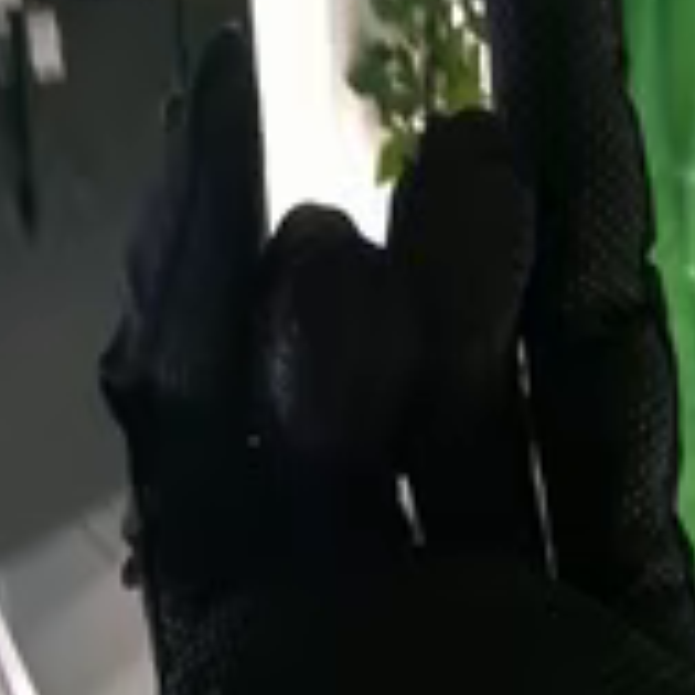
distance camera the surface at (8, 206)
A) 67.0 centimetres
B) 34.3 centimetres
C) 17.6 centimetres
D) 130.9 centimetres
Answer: A
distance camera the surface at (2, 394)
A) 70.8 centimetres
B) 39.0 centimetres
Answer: A
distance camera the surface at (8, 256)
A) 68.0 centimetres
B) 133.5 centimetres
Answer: A
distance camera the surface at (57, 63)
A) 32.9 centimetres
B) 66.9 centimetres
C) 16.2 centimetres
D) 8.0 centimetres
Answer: B
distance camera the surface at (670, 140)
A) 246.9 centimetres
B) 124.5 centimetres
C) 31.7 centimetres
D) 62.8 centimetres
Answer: B
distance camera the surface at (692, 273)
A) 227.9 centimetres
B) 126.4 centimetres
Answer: B
